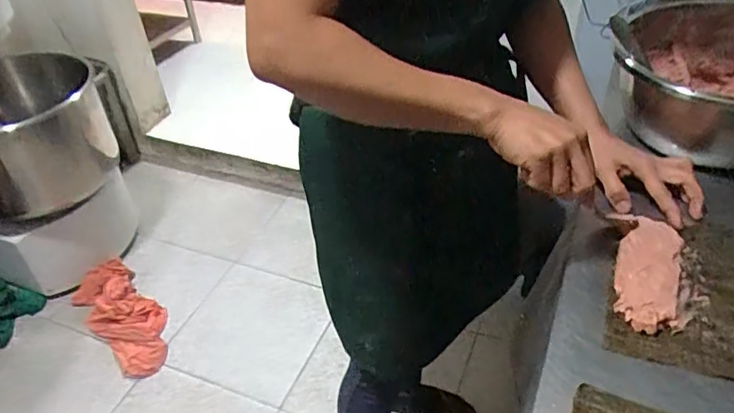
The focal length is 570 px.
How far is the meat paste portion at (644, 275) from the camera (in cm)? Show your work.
Edge pixels: (652, 219), (642, 332)
Physical size ≈ 11.6 cm
Size in the image = √((652 − 642)² + (332 − 219)²) = 113 px
Depth = focal length × physical size ÷ size in the image = 570 × 11.6 ÷ 113 = 58.5 cm
